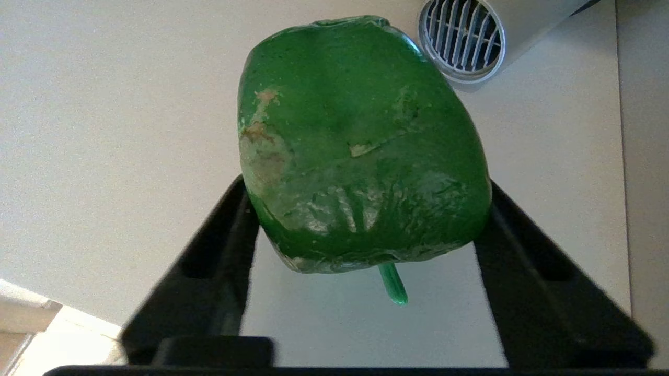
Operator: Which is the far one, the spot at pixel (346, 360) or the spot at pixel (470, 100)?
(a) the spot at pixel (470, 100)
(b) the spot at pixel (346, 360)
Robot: a
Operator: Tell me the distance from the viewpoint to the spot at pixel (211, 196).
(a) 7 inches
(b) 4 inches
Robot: a
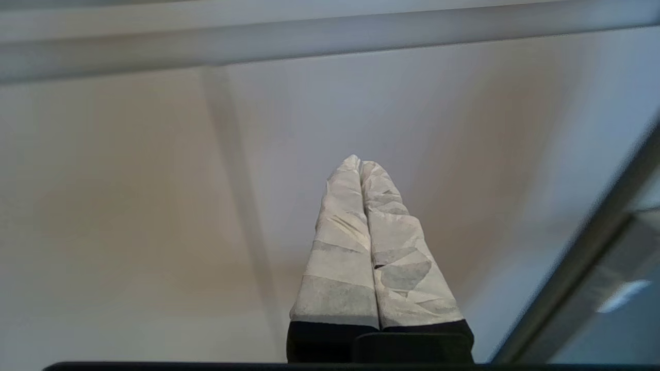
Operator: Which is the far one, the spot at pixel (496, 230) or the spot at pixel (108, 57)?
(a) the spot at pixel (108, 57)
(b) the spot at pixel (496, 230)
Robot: b
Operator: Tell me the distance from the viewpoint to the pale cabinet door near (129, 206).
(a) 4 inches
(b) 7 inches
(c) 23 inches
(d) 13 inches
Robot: d
